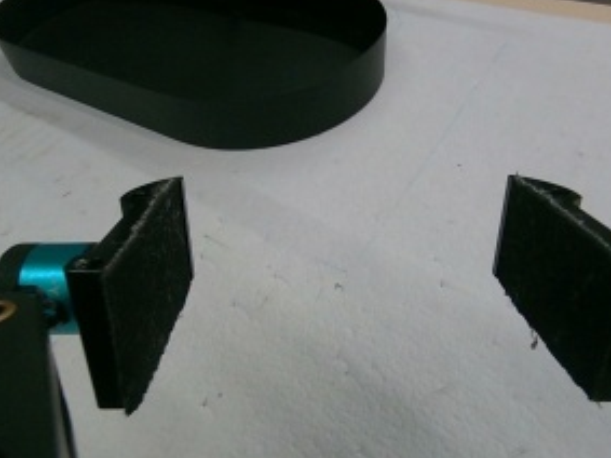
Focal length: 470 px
- the tray near x=195, y=61 distance to camera: 0.314 m
- line length pixel x=188, y=85 to the tray near x=195, y=61: 0.031 m
- pixel x=139, y=310/pixel x=376, y=376 closer to camera: Pixel x=139, y=310
- distance to pixel x=381, y=87 minus distance to pixel x=292, y=193: 0.053 m
- distance to pixel x=400, y=42 minus distance to pixel x=352, y=288: 0.127 m
- true distance pixel x=400, y=42 to pixel x=139, y=310: 0.278 m
